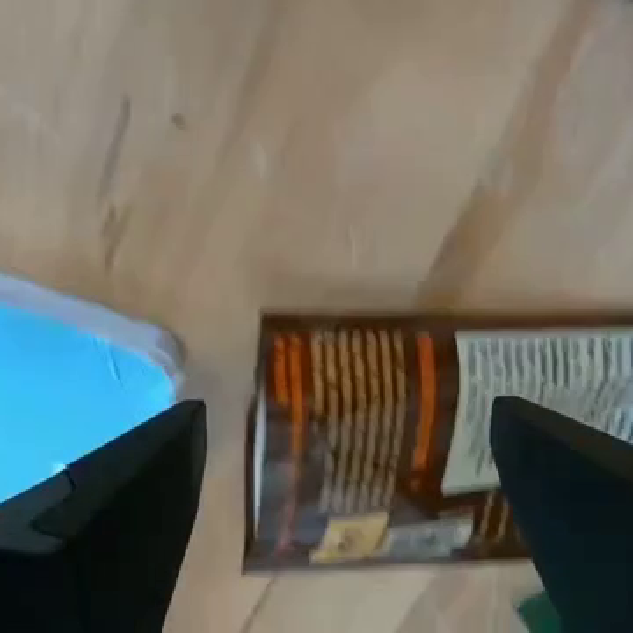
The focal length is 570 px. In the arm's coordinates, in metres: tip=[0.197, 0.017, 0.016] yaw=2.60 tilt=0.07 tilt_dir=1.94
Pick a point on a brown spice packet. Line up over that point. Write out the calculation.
Brown spice packet: pixel (371, 480)
Where the gripper would land: (332, 373)
Gap right in the image ≈ 0.010 m
Gap up in the image ≈ -0.029 m
Image right, in the arm's axes = (cos(yaw), sin(yaw)) = (cos(2.60), sin(2.60)) = (-0.857, 0.516)
Image up, in the arm's axes = (-sin(yaw), cos(yaw)) = (-0.516, -0.857)
Move = gap right × image right + gap up × image up = 0.010 × (-0.857, 0.516) + (-0.029) × (-0.516, -0.857) = (0.006, 0.030) m
Goal = tip + move = (0.197, 0.017) + (0.006, 0.030) = (0.203, 0.047) m
Length of the move = √(0.006² + 0.030²) = 0.031 m
Already lined up (within 0.02 m)? 0.031 ≥ 0.02, so no
